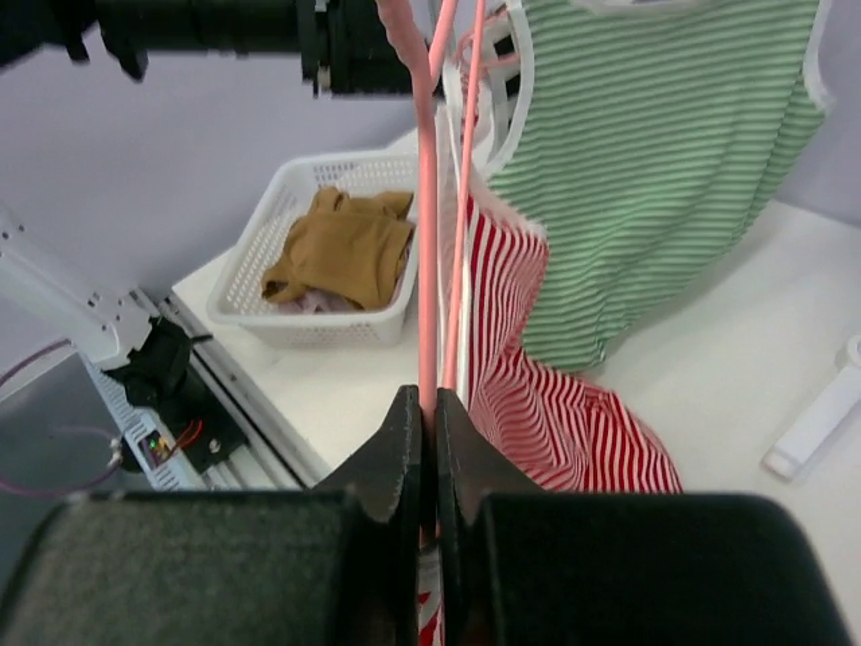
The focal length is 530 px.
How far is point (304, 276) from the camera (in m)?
0.693
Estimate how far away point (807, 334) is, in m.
0.606
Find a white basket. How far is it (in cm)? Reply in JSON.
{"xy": [359, 174], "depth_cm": 83.9}
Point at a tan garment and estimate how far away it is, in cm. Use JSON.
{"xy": [345, 248], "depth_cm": 68.2}
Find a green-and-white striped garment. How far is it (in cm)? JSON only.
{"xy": [670, 120], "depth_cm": 52.1}
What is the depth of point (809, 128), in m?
0.511
